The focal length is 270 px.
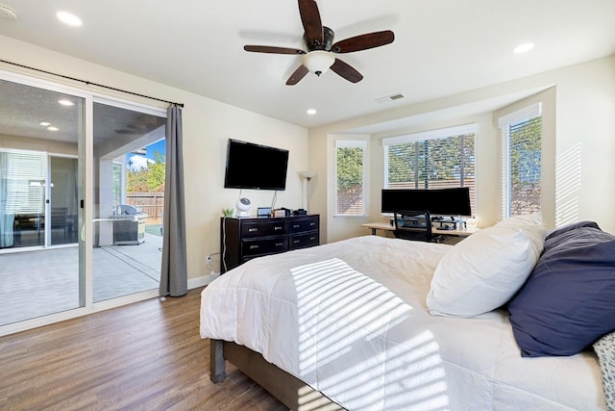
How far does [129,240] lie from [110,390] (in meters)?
2.30

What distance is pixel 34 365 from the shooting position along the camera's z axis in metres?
1.93

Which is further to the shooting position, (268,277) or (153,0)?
(153,0)

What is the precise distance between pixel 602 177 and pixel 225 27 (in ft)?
12.5

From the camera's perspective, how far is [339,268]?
5.20 feet

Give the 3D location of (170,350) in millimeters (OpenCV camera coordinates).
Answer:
(-1072, 1136, 2102)

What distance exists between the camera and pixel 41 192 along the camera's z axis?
110 inches

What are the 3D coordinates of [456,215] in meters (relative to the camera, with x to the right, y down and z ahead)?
(2.16, 0.14, 3.88)

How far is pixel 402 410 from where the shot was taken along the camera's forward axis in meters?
0.94

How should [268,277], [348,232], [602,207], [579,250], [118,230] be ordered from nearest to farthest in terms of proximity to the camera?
[579,250], [268,277], [602,207], [118,230], [348,232]

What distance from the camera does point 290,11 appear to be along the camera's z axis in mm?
1998

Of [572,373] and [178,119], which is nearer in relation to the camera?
[572,373]

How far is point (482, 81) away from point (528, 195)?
5.08 feet

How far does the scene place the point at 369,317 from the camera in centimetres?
108

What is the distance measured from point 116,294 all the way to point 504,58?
487 cm

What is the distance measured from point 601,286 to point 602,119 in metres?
3.02

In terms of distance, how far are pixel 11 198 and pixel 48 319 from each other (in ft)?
4.08

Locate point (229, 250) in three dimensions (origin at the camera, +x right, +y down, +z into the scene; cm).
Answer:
(-109, 63, 375)

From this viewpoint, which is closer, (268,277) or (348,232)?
(268,277)

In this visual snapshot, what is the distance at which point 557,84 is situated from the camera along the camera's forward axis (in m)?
2.87

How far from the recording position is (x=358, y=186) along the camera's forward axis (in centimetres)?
508

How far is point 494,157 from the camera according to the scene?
12.6 ft

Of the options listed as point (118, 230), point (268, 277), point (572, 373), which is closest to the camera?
point (572, 373)
